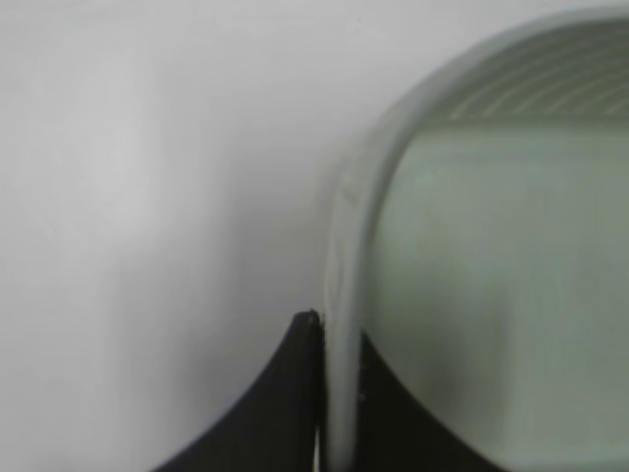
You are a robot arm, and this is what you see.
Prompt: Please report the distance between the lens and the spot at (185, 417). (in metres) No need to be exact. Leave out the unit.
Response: 0.20

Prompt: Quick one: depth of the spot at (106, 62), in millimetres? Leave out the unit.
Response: 172

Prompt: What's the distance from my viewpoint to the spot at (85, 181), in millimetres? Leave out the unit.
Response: 177

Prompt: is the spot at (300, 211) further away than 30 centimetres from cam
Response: No

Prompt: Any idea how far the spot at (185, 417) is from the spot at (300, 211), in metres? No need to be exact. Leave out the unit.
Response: 0.10

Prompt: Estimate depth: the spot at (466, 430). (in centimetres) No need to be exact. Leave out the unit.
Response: 19

